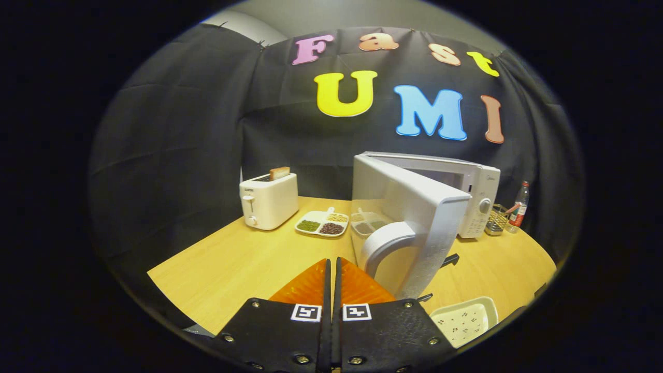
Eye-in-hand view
Point (321, 249) is at a depth of 38.0 cm.
Point (453, 144) lies at roughly 59.6 cm from the camera.
The vector from point (453, 144) to point (271, 85) has a length of 98.9 cm.
The real-world distance between point (248, 268) and point (302, 314) is approximately 30.7 cm.
The picture puts point (271, 85) at a depth of 69.9 cm.
Measured from the camera, point (248, 268) is 29.0 cm away.
The distance from the camera to point (225, 129) exceeds that to point (302, 314) by 59.5 cm.
The picture puts point (320, 292) at a depth of 8.8 cm.
